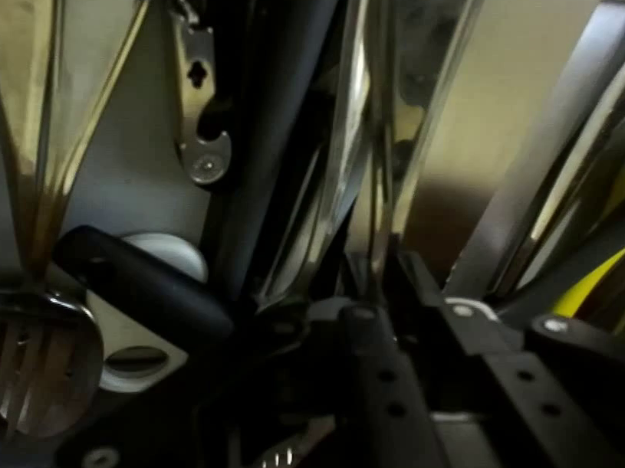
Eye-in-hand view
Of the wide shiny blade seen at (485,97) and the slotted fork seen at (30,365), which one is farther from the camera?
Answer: Of the slotted fork seen at (30,365) and the wide shiny blade seen at (485,97), the camera is farther from the slotted fork.
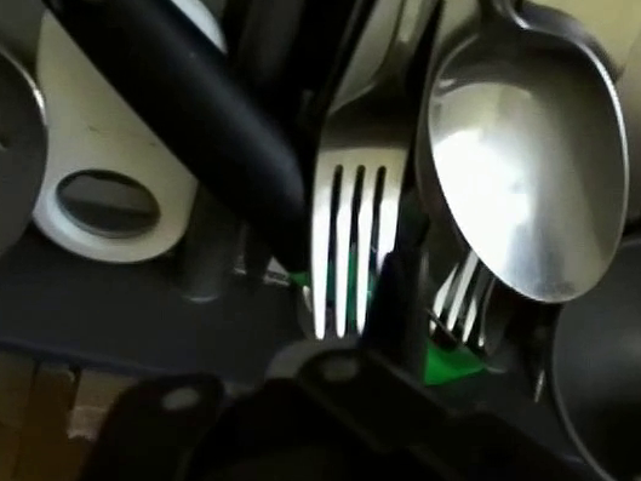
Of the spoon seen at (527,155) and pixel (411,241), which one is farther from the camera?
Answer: Of pixel (411,241) and the spoon seen at (527,155), the camera is farther from pixel (411,241).
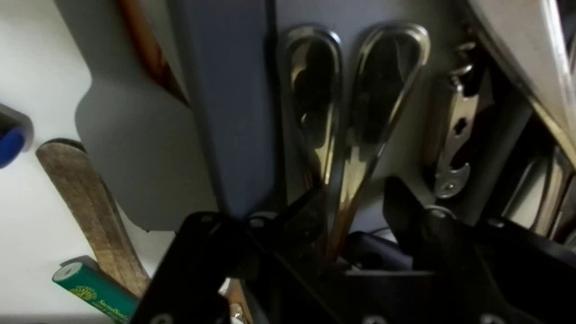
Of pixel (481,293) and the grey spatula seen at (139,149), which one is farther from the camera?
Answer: Of the grey spatula seen at (139,149) and pixel (481,293), the camera is farther from the grey spatula seen at (139,149).
